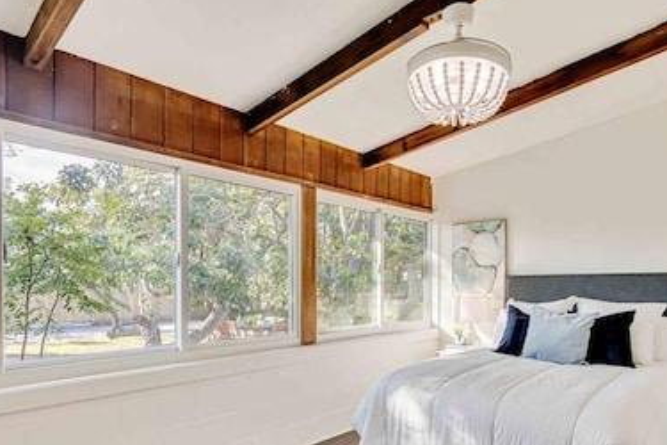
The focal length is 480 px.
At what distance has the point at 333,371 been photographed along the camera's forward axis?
3.74 m

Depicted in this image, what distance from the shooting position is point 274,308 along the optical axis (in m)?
3.55

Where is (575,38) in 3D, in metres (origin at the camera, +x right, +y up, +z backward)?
(1.41, 1.05, -2.81)

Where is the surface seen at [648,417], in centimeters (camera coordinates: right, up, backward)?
(141, -87, -192)

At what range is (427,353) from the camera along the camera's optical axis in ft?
15.3

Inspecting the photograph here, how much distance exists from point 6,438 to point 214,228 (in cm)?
157

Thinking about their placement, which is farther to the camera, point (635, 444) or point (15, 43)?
point (15, 43)

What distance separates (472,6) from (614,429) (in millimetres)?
1953

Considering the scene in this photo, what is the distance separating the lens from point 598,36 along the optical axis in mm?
2812

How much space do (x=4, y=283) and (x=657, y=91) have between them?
431 centimetres

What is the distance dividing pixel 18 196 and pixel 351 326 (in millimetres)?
2585

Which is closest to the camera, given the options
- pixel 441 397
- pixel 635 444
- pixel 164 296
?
pixel 635 444

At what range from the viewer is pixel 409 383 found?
2.65 m

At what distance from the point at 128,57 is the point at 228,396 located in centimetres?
201

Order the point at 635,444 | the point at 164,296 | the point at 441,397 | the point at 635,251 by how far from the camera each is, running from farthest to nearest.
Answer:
the point at 635,251, the point at 164,296, the point at 441,397, the point at 635,444

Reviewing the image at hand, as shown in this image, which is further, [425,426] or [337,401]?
[337,401]

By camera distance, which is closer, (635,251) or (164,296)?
(164,296)

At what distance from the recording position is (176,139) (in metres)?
3.05

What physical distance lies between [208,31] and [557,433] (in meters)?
2.49

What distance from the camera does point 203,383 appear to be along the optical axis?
2929 mm

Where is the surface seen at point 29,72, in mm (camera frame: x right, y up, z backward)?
(-1414, 681, -2521)

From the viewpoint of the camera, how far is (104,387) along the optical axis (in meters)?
2.50

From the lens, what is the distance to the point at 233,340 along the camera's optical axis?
3.27 m
